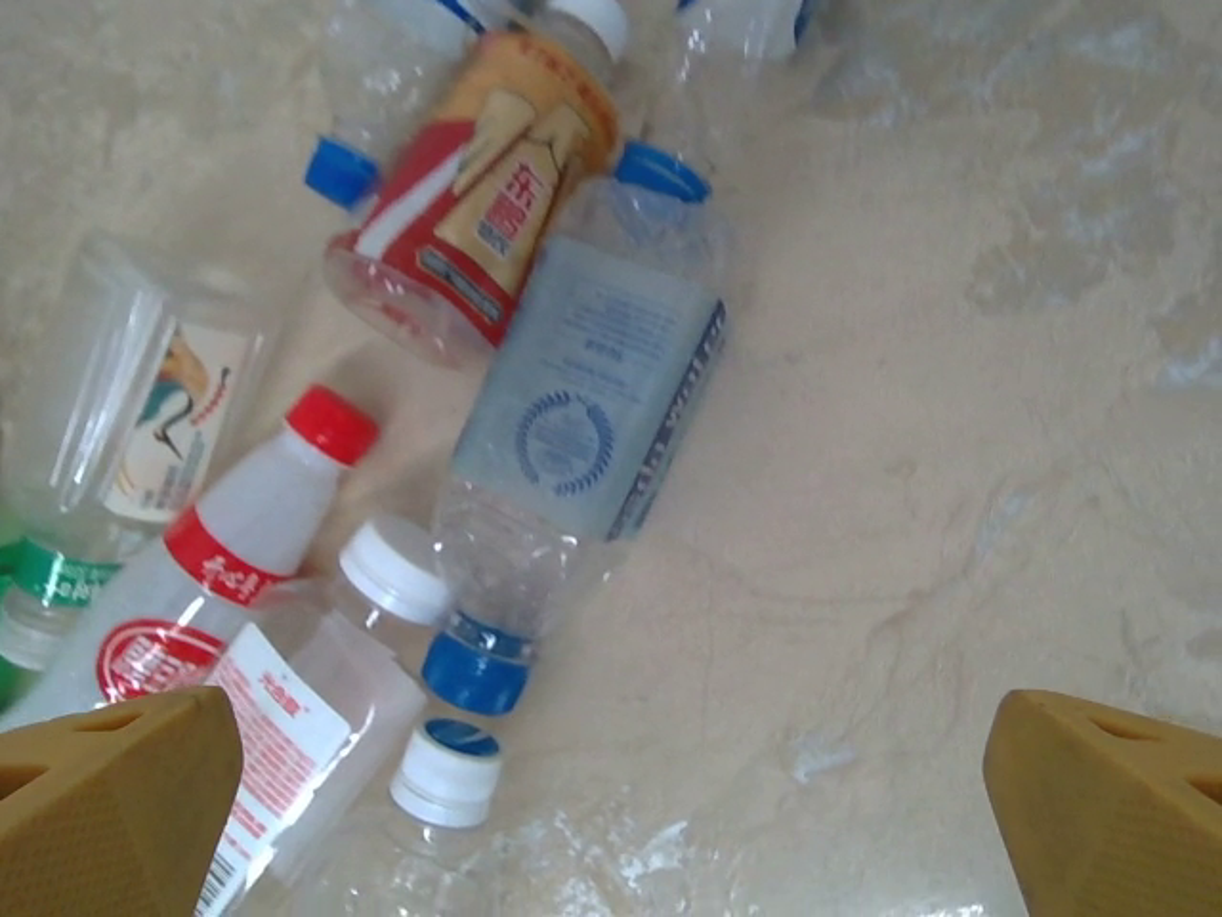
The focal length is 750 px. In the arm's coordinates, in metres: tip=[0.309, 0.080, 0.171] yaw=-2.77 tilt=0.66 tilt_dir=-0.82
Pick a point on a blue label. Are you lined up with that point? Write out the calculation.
Blue label: pixel (583, 405)
Where the gripper would land if lowered straight down: (748, 624)
Gap right in the picture ≈ -0.038 m
Gap up in the picture ≈ 0.062 m
Picture right, in the arm's axes = (cos(yaw), sin(yaw)) = (cos(-2.77), sin(-2.77)) = (-0.932, -0.363)
Picture up, in the arm's axes = (-sin(yaw), cos(yaw)) = (0.363, -0.932)
Move = gap right × picture right + gap up × picture up = -0.038 × (-0.932, -0.363) + 0.062 × (0.363, -0.932) = (0.058, -0.044) m
Goal = tip + move = (0.309, 0.080) + (0.058, -0.044) = (0.367, 0.036) m
Length of the move = √(0.058² + (-0.044)²) = 0.073 m
Lined up (within 0.02 m)? 0.073 ≥ 0.02, so no
